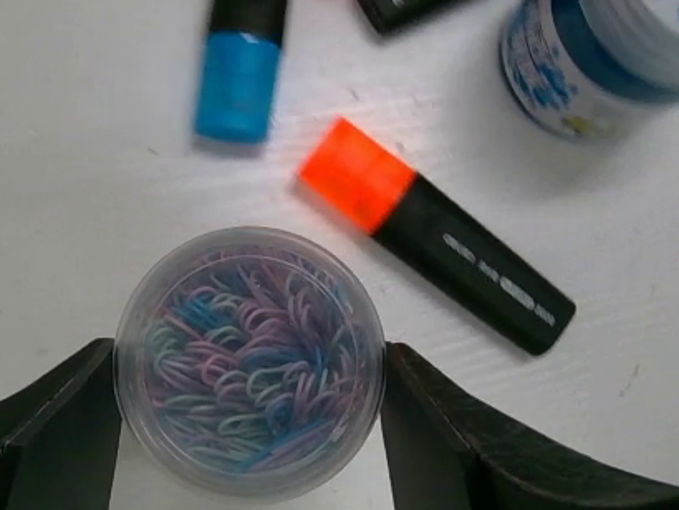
The orange-ended marker less wide than 46 mm?
Answer: yes
Checking: how far is the orange-ended marker from my camera right now?
Answer: about 212 mm
What is the true length of the orange-ended marker, not its size in pixels?
Answer: about 103 mm
